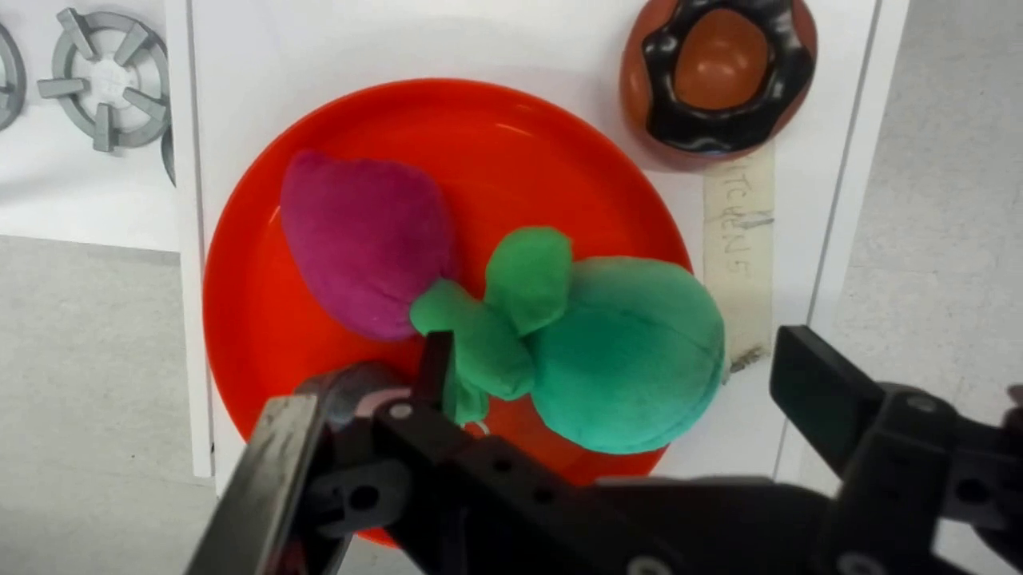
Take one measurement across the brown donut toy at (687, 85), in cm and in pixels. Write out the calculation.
Actual size ≈ 5.8 cm
Edges: (618, 85), (810, 85)
Size in the image = 810 − 618 = 192 px
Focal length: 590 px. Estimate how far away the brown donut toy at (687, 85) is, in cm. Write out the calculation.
Depth = focal length × actual size ÷ size in the image = 590 × 5.8 ÷ 192 = 17.8 cm
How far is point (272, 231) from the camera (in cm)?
22.6
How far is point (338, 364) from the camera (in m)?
0.244
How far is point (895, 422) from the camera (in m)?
0.107
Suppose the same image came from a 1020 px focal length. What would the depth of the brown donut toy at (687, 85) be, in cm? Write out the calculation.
Depth = focal length × actual size ÷ size in the image = 1020 × 5.8 ÷ 192 = 30.8 cm
